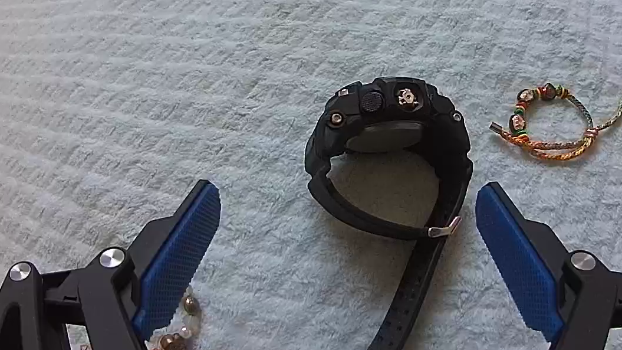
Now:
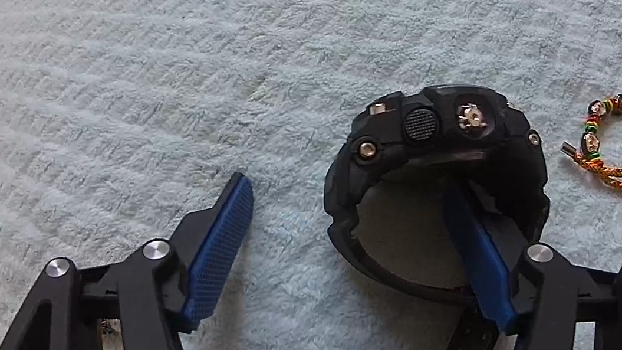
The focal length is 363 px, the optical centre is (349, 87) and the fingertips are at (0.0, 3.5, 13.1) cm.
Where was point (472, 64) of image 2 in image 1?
[417, 65]
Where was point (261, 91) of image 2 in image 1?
[255, 91]
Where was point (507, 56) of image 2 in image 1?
[447, 57]
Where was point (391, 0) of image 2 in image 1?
[354, 19]
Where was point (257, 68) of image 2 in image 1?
[251, 75]
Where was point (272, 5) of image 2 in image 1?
[261, 26]
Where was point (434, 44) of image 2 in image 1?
[387, 51]
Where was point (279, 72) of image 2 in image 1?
[267, 77]
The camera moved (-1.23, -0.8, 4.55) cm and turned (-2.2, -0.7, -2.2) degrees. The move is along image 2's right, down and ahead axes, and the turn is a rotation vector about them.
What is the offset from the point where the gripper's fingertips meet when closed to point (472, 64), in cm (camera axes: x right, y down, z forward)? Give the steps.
Same point in image 1: (417, 65)
Lens distortion: too large to triangulate
Depth ≈ 14.5 cm
Right of the camera ≈ 5.2 cm
Down from the camera ≈ -1.0 cm
From the fingertips = (right, down, depth) − fingertips = (5.2, -1.0, 14.5) − (0.0, 3.5, 13.1) = (5.2, -4.5, 1.4) cm
Between the fingers? no
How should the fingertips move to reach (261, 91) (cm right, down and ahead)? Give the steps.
Same point in image 1: (255, 91)
Lens distortion: too large to triangulate
Depth ≈ 13.6 cm
Right of the camera = (x − centre x) × depth / focal length = (261 − 349) × 13.6 / 363 = -3.3 cm
Down from the camera = (y − centre y) × depth / focal length = (91 − 87) × 13.6 / 363 = 0.1 cm
From the fingertips = (right, down, depth) − fingertips = (-3.3, 0.1, 13.6) − (0.0, 3.5, 13.1) = (-3.3, -3.4, 0.5) cm
Between the fingers? no
